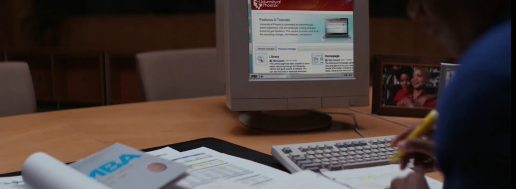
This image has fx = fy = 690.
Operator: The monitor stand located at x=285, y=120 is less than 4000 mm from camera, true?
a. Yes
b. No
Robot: a.
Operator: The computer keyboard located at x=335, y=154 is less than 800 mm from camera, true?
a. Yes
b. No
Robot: b.
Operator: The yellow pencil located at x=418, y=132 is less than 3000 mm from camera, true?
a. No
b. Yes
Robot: b.
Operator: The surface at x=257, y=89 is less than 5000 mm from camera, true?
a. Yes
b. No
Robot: a.
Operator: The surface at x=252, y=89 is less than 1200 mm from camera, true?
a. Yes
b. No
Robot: b.
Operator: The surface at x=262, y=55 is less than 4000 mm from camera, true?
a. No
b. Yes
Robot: b.
